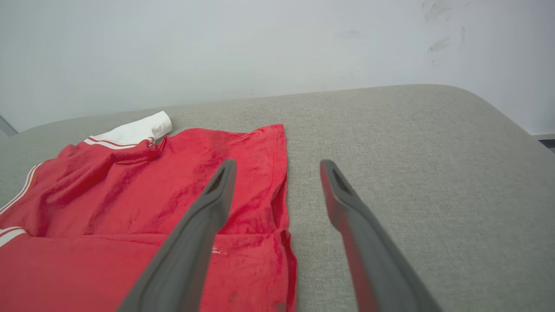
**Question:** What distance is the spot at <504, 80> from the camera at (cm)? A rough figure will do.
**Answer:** 52 centimeters

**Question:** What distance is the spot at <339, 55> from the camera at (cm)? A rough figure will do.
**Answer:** 52 centimeters

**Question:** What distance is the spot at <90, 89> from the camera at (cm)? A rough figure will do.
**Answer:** 63 centimeters

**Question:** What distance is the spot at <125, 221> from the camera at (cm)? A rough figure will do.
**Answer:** 23 centimeters

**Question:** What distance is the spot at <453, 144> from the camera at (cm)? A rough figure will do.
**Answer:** 26 centimeters

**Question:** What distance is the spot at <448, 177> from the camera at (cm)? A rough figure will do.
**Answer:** 23 centimeters

